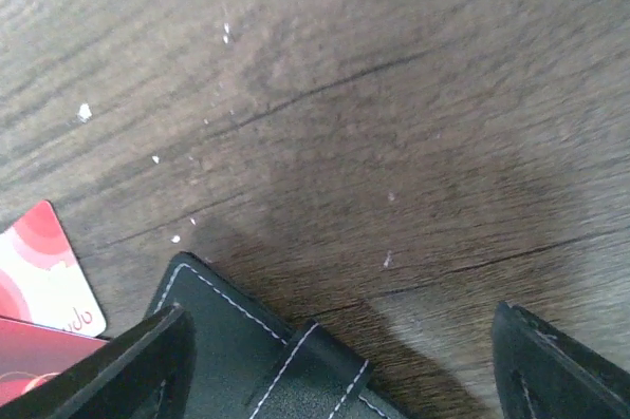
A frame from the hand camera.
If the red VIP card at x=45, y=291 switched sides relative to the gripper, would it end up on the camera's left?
No.
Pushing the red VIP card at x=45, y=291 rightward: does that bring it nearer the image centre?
Yes.
